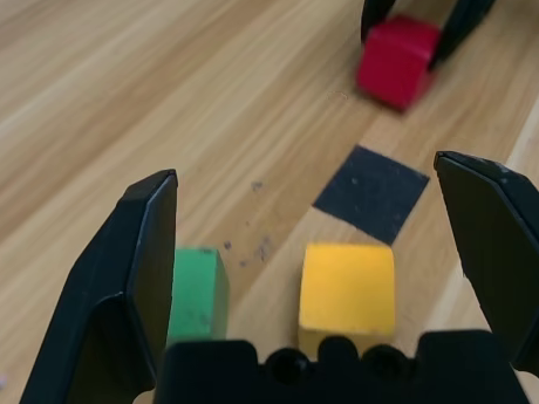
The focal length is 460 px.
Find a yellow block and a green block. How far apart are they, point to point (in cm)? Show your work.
Yellow block: at (347, 285), depth ≈ 19.1 cm
Green block: at (193, 294), depth ≈ 18.9 cm
Difference across the image ≈ 6.3 cm
Depth difference = 19.1 − 18.9 = 0.2 cm
Distance = √(difference across the image² + depth difference²) = √(6.3² + 0.2²) = 6.3 cm
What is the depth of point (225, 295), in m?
0.221
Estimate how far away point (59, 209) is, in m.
0.271
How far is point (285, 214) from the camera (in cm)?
26.3
